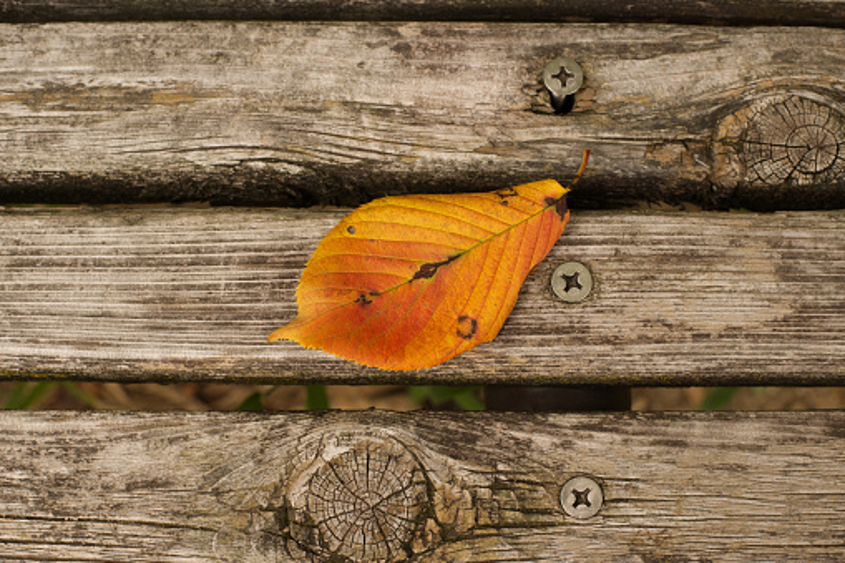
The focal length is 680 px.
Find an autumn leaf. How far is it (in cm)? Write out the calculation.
Position in the image: (424, 274)
Edges: (268, 337), (583, 168)
Size in pixels = √((583 − 268)² + (337 − 168)²) = 357 px
Physical size ≈ 7.8 cm
Distance = focal length × physical size ÷ size in pixels = 680 × 7.8 ÷ 357 = 14.9 cm
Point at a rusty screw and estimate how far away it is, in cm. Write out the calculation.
Position in the image: (563, 82)
Edges: (561, 112), (565, 57)
Size in pixels = √((565 − 561)² + (112 − 57)²) = 55 px
Physical size ≈ 1.3 cm
Distance = focal length × physical size ÷ size in pixels = 680 × 1.3 ÷ 55 = 16.1 cm
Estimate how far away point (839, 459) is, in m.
0.16
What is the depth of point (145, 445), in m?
0.16
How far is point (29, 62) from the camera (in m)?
0.17
